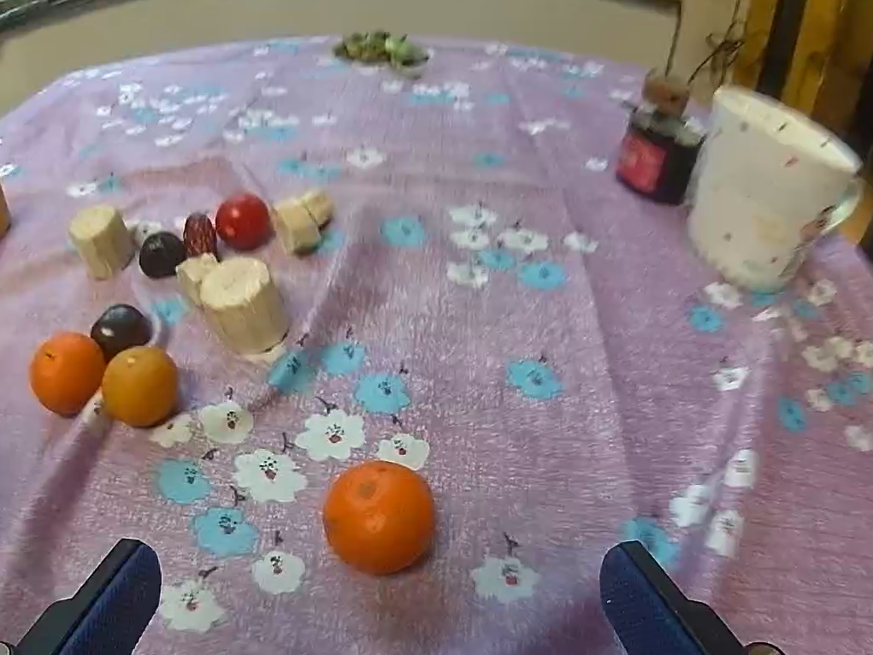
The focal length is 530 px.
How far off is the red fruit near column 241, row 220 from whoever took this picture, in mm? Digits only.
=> 256
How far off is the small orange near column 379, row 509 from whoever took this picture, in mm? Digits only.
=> 149
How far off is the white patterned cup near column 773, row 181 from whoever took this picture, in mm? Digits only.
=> 205
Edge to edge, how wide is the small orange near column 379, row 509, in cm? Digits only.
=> 3.4
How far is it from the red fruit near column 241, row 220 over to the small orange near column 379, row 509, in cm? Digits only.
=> 17.7
